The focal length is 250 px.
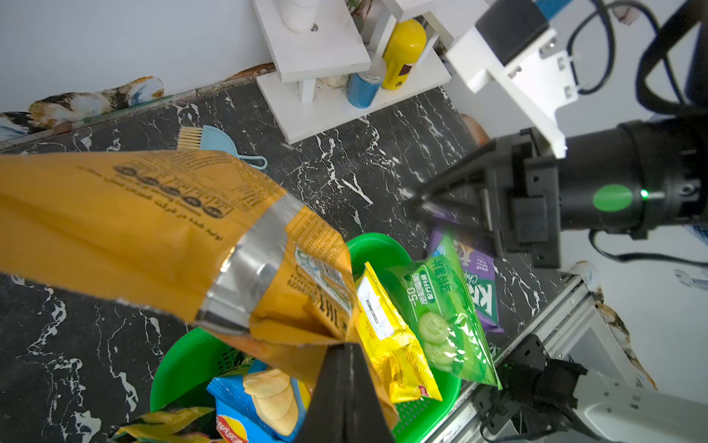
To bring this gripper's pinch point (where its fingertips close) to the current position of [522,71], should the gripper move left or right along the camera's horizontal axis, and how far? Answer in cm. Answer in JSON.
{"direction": "right", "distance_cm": 11.5}

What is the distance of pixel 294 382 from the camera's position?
238mm

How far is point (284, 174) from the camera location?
1.595 ft

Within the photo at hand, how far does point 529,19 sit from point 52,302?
614 millimetres

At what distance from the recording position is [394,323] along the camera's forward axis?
0.880ft

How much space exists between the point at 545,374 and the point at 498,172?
41.1 centimetres

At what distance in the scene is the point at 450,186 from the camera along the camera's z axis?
21.7cm

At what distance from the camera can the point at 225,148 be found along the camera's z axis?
46.3 cm

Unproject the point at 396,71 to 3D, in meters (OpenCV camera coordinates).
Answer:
(0.106, -0.286, 0.524)

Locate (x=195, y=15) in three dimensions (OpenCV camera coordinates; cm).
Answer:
(-24.2, -30.3, 39.8)

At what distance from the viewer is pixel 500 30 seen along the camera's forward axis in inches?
6.26

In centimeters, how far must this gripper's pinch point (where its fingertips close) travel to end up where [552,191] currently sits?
16.3

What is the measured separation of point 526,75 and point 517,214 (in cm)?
8.6

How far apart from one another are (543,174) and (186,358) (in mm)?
407

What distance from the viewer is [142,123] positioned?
44.7 centimetres

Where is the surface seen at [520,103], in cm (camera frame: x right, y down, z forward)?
(11.5, -6.9, 16.2)

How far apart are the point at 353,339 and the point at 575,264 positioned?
2.478ft

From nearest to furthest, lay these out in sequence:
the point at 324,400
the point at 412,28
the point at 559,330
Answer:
the point at 324,400
the point at 412,28
the point at 559,330

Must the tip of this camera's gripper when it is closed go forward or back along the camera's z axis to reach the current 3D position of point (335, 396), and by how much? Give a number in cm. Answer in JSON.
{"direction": "back", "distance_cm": 3.1}

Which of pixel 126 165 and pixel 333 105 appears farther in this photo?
pixel 333 105

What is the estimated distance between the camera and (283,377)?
0.232m

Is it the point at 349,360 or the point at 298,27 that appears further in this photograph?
the point at 298,27

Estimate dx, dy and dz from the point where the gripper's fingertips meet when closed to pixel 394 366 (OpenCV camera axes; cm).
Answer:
(5.5, 11.3, 19.2)

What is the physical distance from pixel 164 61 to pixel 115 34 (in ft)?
0.238

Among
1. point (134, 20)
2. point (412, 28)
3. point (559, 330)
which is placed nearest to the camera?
point (134, 20)

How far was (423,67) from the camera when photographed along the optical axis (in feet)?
2.073

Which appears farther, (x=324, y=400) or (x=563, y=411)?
(x=563, y=411)
